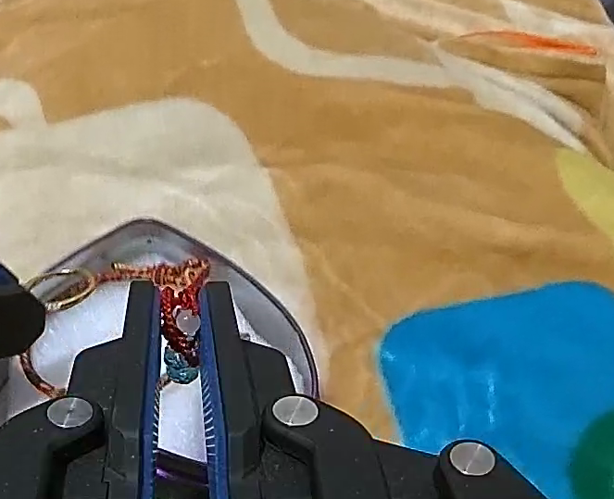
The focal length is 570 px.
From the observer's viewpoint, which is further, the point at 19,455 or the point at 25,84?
the point at 25,84

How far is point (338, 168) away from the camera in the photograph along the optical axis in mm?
240

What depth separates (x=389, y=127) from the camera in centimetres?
25.7

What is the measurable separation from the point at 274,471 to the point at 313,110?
20.5 cm

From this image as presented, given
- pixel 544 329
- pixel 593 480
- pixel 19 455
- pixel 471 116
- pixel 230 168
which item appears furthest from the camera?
pixel 471 116

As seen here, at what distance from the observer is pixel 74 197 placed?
23.2 centimetres

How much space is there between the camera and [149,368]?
91mm

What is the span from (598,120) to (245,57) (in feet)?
0.86

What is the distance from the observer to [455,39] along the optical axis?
37.8cm

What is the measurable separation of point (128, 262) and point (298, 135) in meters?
0.10

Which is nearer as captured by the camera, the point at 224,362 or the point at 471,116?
the point at 224,362

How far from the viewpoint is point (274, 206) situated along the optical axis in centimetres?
22.8

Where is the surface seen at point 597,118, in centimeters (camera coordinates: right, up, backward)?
(21.5, 8.3, -36.8)

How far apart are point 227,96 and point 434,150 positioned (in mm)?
99

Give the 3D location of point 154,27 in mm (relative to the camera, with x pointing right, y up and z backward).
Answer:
(-78, 116, -276)

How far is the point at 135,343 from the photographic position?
0.319 ft

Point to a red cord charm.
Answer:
(182, 280)

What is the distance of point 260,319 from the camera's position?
6.73 inches
